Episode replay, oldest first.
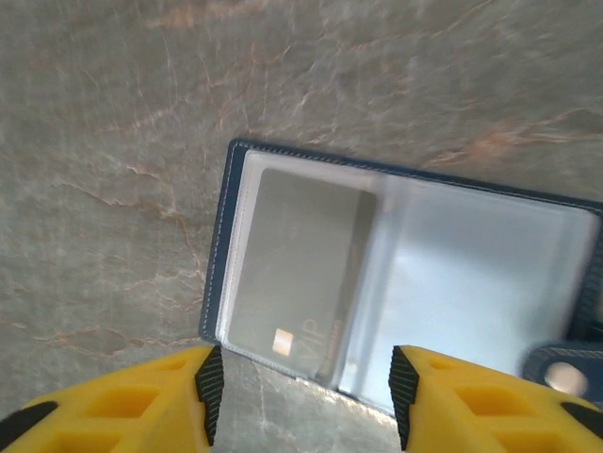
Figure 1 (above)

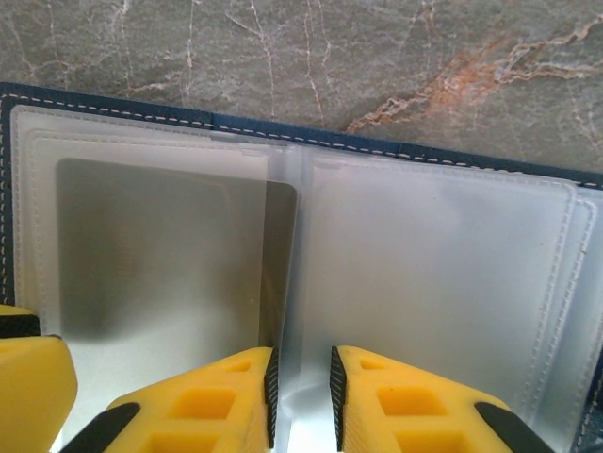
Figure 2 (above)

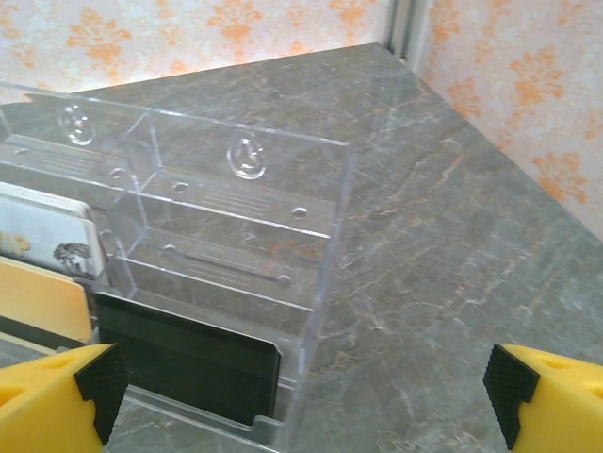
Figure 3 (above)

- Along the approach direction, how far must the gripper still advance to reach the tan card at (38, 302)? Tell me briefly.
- 7.4 centimeters or so.
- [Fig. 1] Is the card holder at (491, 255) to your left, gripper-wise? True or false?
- false
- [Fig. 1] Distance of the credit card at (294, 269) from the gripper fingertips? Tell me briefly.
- Around 7.1 centimeters, I'd say.
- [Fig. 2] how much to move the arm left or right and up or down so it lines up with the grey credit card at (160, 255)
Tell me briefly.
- Translate 3.6 centimeters to the left and 2.6 centimeters up.
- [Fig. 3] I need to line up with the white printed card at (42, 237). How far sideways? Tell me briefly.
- Roughly 12.3 centimeters to the left.
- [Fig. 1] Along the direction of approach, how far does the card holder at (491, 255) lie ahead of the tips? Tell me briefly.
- Something like 4.7 centimeters.
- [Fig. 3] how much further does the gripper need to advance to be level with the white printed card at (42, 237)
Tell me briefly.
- About 8.1 centimeters.
